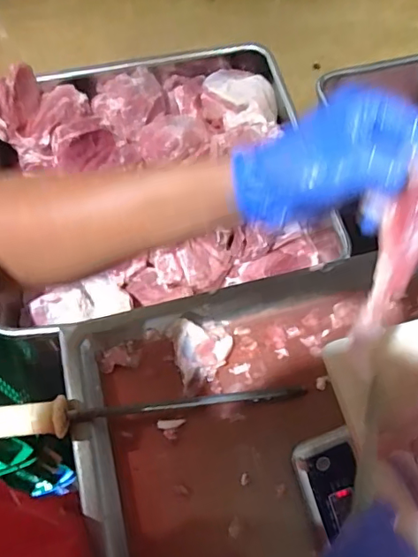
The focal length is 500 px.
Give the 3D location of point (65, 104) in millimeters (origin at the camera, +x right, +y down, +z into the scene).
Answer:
(-312, -378, 1184)

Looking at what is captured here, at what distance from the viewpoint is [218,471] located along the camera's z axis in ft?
1.913

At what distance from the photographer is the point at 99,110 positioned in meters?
1.181

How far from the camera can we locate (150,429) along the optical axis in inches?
24.14

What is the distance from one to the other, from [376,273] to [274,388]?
323mm

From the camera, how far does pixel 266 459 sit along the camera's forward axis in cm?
58.3

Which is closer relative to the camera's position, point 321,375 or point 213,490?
point 213,490

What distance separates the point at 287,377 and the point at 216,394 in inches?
3.77

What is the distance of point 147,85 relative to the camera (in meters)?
1.190

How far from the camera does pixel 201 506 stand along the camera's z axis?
564 mm

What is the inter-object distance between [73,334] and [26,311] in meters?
0.360

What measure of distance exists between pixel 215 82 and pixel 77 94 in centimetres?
31.0

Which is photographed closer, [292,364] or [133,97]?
[292,364]

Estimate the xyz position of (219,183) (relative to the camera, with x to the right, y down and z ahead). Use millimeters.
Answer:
(8, -61, 338)

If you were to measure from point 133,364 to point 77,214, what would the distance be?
13.36 inches

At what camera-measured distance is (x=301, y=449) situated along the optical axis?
0.554 m

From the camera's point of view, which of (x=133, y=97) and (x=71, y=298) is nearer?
(x=71, y=298)

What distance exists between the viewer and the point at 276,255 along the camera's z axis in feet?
3.549

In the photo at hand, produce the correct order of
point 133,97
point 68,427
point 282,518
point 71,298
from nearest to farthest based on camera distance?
point 282,518 < point 68,427 < point 71,298 < point 133,97

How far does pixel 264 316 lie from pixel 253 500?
0.807ft

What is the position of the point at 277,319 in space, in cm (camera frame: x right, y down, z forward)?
(9.6, 6.0, 68.5)

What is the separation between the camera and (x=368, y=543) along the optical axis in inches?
13.40

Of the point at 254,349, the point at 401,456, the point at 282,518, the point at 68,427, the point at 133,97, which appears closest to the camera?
the point at 401,456
